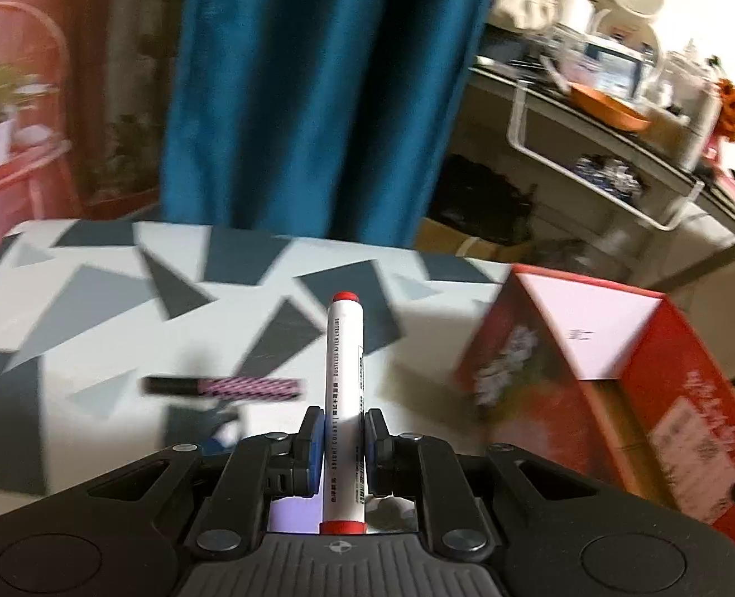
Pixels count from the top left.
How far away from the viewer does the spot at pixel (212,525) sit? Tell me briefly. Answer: Roughly 5.9 centimetres from the viewpoint.
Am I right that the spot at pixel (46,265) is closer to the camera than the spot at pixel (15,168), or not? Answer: Yes
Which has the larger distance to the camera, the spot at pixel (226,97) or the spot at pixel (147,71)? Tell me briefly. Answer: Probably the spot at pixel (147,71).
